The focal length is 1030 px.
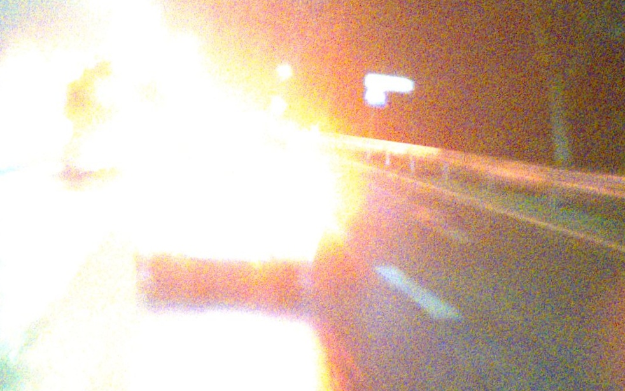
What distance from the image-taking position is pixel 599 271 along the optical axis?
1149 cm

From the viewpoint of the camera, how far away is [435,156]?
40.1 m

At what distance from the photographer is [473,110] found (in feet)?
117

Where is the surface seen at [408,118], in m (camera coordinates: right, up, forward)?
(3.73, 2.88, 40.27)

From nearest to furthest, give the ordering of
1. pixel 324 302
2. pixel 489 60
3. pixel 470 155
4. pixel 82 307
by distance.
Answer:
pixel 82 307 → pixel 324 302 → pixel 470 155 → pixel 489 60

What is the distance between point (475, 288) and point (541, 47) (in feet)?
38.9

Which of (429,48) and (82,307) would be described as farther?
(429,48)

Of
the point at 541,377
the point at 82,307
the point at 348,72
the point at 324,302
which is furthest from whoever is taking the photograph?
the point at 348,72

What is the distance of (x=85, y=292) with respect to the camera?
9214 millimetres

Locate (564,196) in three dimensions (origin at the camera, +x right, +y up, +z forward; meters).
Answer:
(4.93, 0.00, 20.78)

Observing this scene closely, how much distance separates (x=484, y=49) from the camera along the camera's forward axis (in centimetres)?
4529

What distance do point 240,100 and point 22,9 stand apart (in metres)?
34.4

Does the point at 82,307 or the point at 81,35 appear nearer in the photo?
the point at 82,307

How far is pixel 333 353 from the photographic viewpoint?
7.01 m

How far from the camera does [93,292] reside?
9.22 meters

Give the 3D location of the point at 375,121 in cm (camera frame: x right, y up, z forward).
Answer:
(242, 274, 4004)

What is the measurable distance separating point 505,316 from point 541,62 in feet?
42.3

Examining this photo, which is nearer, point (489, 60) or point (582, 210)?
point (582, 210)

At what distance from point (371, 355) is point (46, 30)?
3676 cm

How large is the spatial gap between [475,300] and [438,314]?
82cm

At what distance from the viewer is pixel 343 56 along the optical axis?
40.0 metres

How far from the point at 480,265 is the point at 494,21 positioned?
35.6 m

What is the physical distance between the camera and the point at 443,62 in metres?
39.9
